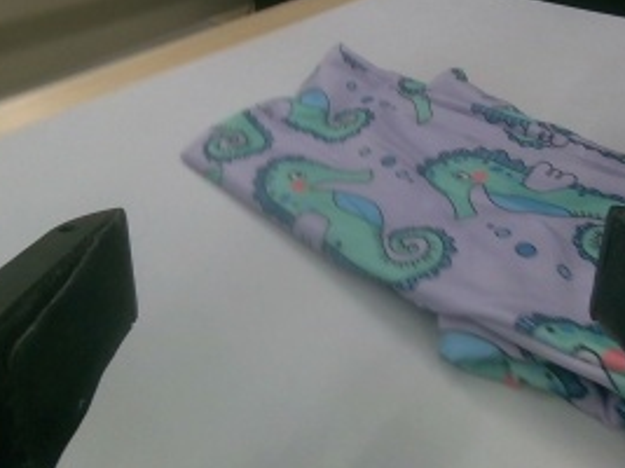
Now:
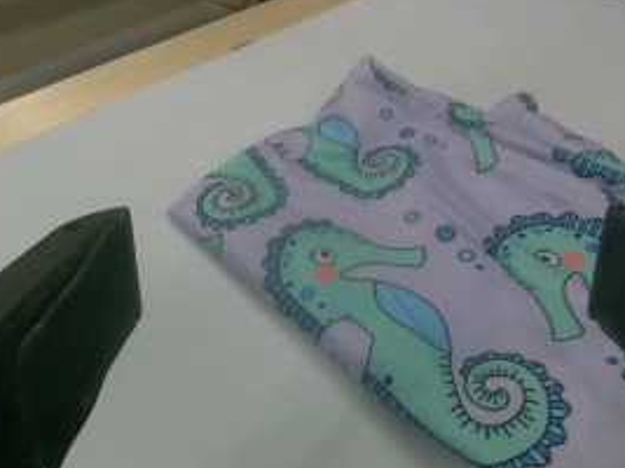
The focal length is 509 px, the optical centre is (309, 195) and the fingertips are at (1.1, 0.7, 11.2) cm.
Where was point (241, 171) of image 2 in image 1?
[237, 126]
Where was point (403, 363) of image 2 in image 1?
[350, 235]
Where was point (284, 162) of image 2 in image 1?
[271, 120]
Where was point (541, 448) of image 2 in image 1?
[434, 269]
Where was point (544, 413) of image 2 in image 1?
[439, 253]
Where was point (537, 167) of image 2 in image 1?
[460, 118]
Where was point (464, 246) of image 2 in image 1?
[401, 169]
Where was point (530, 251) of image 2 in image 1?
[449, 172]
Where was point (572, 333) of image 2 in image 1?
[468, 214]
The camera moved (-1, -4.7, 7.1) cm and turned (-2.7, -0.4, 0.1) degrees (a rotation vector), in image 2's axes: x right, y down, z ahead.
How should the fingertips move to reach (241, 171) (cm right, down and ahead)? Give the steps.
Match in image 1: (237, 126)
Lens distortion: small
With the camera's turn undone = (237, 126) rotated by (2.7, 0.4, -0.1) degrees = (240, 102)
Parallax in y = 102 - 171 = -69 px
Pixels from centre = 102 - 195 = -93 px
Depth = (focal length · move down - pixels from centre · move ahead) / parallax = (509 · (-4.7) - (-93) · 7.1) / (-69) = (-2392.3 - (-660.3)) / (-69) = -1732 / (-69) = 25.1 cm
Right of the camera = (x - centre x) · depth / focal length = (241 - 309) · 25.1 / 509 = -3.4 cm
Down from the camera = (y - centre y) · depth / focal length = (171 - 195) · 25.1 / 509 = -1.2 cm
From the fingertips = (right, down, depth) - fingertips = (-3.4, -1.2, 25.1) - (1.1, 0.7, 11.2) = (-4.5, -1.9, 13.9) cm
Between the fingers? no
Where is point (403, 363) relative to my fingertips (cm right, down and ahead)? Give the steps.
Match in image 1: (350, 235)
Lens distortion: small
With the camera's turn undone = (350, 235) rotated by (2.7, 0.4, -0.1) degrees = (354, 211)
Parallax in y = 211 - 363 = -152 px
Pixels from centre = 211 - 195 = 16 px
Depth = (focal length · move down - pixels from centre · move ahead) / parallax = (509 · (-4.7) - 16 · 7.1) / (-152) = (-2392.3 - 113.6) / (-152) = -2505.9 / (-152) = 16.5 cm
Right of the camera = (x - centre x) · depth / focal length = (403 - 309) · 16.5 / 509 = 3.0 cm
Down from the camera = (y - centre y) · depth / focal length = (363 - 195) · 16.5 / 509 = 5.4 cm
From the fingertips = (right, down, depth) - fingertips = (3.0, 5.4, 16.5) - (1.1, 0.7, 11.2) = (1.9, 4.7, 5.3) cm
Between the fingers? no
